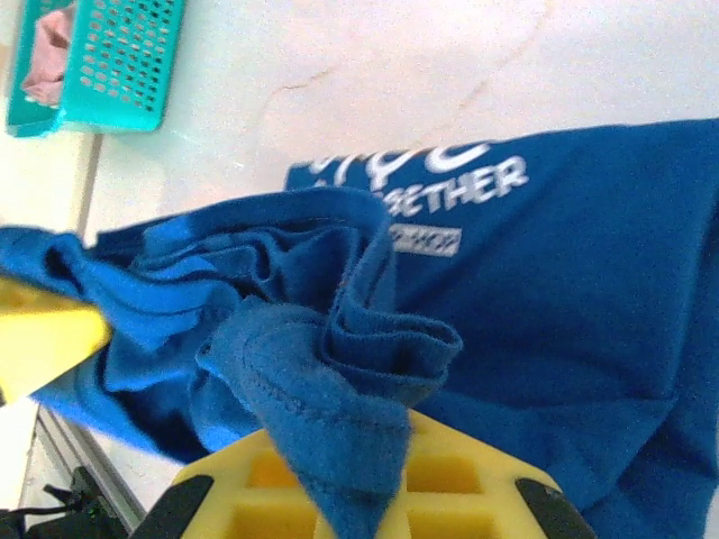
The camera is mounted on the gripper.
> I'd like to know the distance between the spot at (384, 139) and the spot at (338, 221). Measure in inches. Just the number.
6.0
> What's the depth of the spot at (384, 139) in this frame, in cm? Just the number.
27.5
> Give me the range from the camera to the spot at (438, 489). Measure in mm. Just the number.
72
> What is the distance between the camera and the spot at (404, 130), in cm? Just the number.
26.5
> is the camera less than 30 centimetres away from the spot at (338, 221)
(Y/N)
Y
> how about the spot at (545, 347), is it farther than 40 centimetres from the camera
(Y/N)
N
